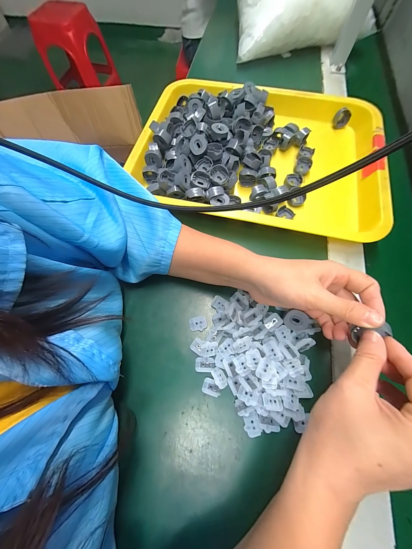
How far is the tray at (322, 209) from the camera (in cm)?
33.3
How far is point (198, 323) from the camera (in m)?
0.251
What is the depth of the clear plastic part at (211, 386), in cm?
22.5
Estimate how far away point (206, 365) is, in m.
0.232
